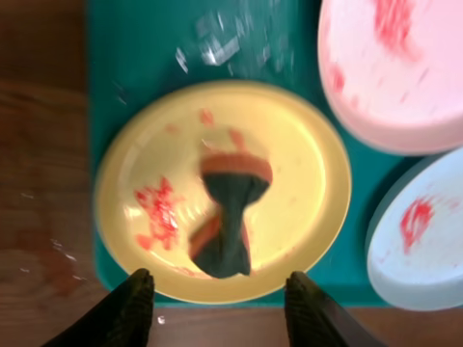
[request] Is the gap between the gripper fingertips and the tray at (138, 34) larger than 200 mm, measured in a straight line?
[reply] no
[request] So in this frame, is the gripper off to the left or the right of the yellow-green plate at (149, 174)?
[reply] right
[request] in the photo, does the yellow-green plate at (149, 174) have to go down or up to get to the tray at (138, 34)?
[reply] up
